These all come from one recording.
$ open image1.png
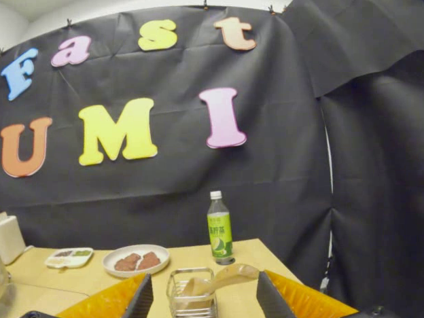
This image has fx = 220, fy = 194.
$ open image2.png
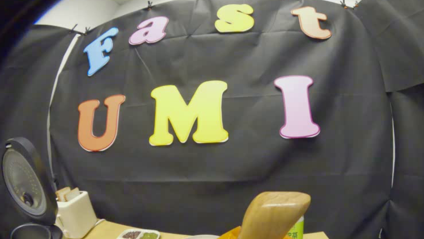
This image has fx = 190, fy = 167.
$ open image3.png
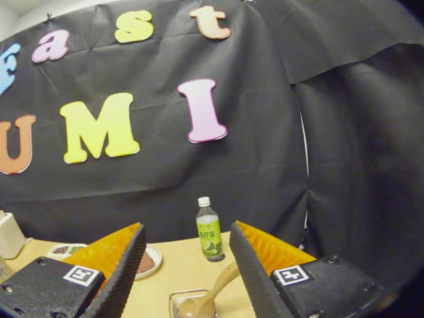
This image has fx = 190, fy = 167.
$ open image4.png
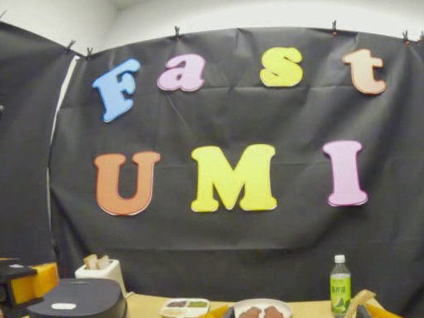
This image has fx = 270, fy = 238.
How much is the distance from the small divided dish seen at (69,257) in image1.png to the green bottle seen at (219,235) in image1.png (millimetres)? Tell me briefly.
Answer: About 507 mm apart.
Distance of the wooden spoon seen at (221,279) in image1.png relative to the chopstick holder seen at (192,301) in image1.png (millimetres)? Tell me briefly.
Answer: roughly 75 mm
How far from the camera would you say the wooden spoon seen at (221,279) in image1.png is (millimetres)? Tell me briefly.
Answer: It's roughly 243 mm from the lens.
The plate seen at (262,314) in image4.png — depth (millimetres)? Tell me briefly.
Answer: About 670 mm.
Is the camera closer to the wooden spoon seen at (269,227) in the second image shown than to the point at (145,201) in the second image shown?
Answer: yes
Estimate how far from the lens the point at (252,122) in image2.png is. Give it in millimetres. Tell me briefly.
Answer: 729 mm, roughly.
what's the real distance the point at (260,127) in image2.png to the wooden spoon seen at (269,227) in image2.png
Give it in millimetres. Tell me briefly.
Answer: About 665 mm, straight-line.
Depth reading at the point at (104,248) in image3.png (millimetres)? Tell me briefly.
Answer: About 93 mm.
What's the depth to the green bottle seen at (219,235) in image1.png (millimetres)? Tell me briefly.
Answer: 550 mm.
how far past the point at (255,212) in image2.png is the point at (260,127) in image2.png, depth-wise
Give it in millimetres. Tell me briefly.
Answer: Close to 639 mm.
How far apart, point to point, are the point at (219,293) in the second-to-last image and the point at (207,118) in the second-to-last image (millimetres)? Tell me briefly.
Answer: It's about 698 mm.
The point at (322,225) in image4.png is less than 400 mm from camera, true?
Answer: no
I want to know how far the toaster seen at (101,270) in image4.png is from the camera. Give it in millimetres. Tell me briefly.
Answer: Estimated at 749 mm.
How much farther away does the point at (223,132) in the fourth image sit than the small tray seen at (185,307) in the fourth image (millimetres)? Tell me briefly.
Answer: Estimated 381 mm.
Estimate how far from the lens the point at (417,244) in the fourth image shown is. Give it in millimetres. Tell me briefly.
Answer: 789 mm.
